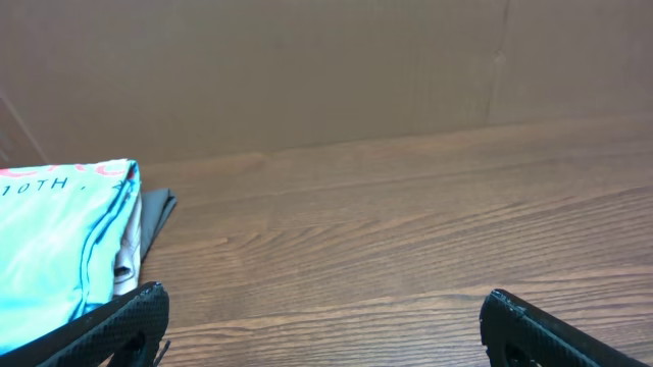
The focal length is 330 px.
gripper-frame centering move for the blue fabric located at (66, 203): left by 260 millimetres, down by 88 millimetres
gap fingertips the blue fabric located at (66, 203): 349 millimetres
